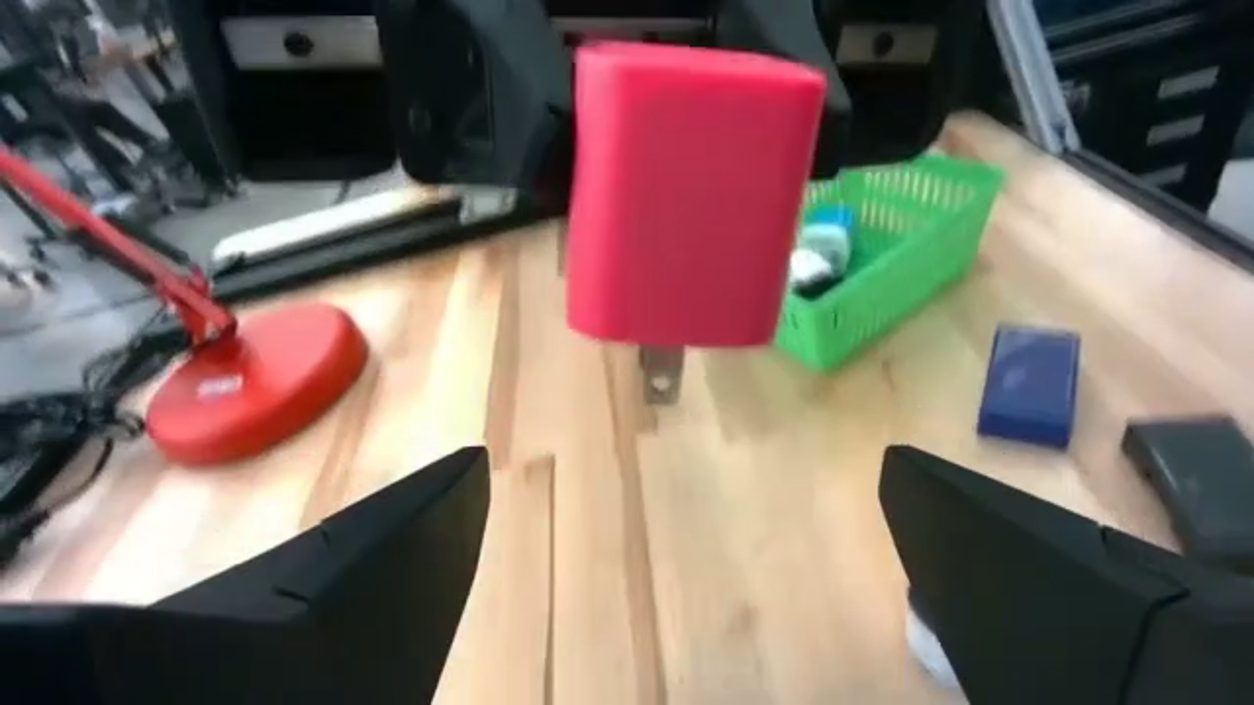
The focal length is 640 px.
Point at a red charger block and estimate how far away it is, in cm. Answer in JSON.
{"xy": [694, 116], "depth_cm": 7.7}
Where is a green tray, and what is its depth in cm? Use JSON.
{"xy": [921, 202], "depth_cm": 38.5}
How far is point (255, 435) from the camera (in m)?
0.392
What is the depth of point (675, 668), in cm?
23.4
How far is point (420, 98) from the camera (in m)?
0.129
